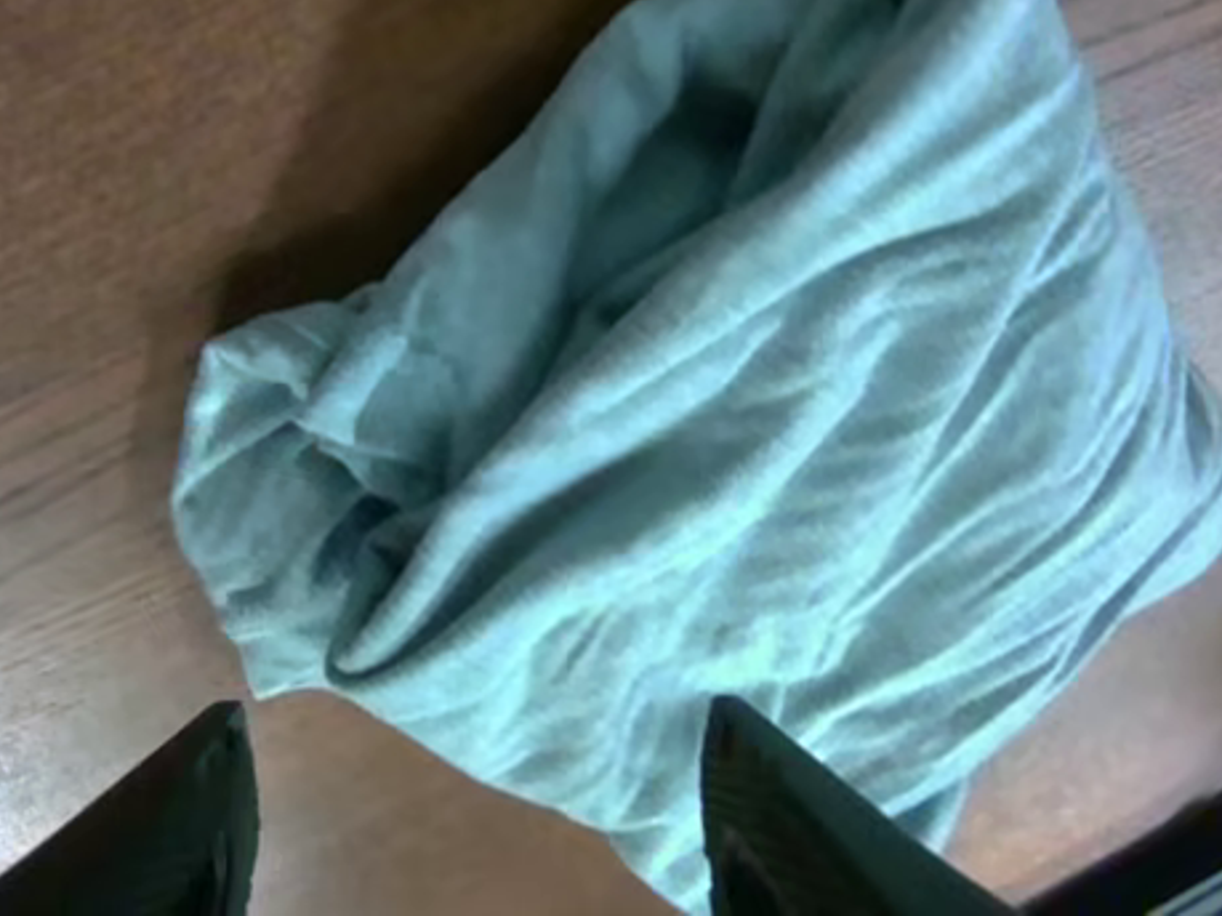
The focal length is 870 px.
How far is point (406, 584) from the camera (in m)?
0.149
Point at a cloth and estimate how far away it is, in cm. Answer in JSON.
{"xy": [752, 427], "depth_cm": 14.9}
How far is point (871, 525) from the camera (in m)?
0.160
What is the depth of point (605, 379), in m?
0.140
